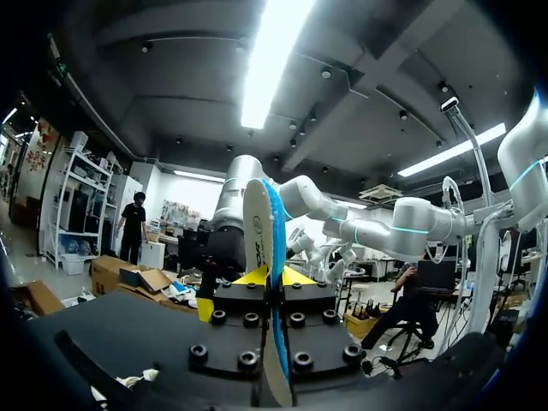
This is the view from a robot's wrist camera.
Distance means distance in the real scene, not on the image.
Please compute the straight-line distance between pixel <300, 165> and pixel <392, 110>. 292.6 cm.
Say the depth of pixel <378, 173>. 473.2 cm.
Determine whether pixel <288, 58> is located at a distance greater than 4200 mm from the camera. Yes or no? No.
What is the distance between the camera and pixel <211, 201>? 468.4 cm.
